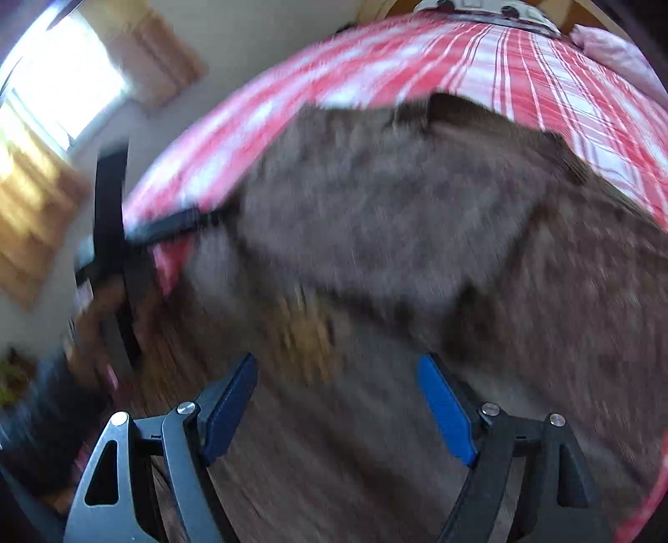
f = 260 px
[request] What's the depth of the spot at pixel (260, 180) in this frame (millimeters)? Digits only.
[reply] 219
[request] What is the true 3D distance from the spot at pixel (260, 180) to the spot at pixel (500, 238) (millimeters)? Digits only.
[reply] 204
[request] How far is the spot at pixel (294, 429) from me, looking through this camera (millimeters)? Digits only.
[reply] 125
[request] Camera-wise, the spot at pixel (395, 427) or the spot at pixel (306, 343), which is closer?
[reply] spot at pixel (395, 427)
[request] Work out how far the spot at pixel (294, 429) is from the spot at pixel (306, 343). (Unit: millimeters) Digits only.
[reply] 51
